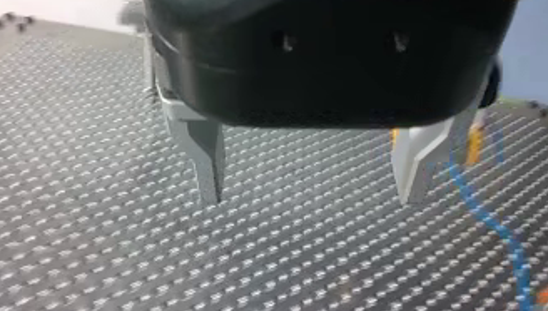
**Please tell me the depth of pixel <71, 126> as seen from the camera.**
The depth is 21.0 inches.

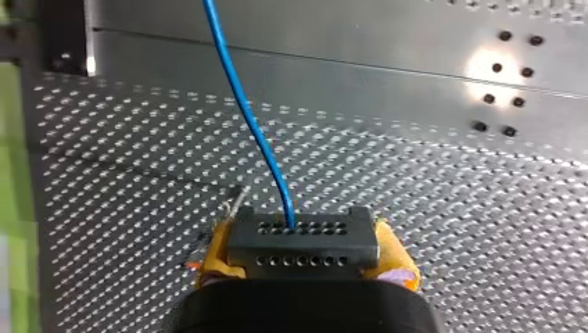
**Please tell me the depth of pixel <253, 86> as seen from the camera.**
The depth is 17.4 inches.

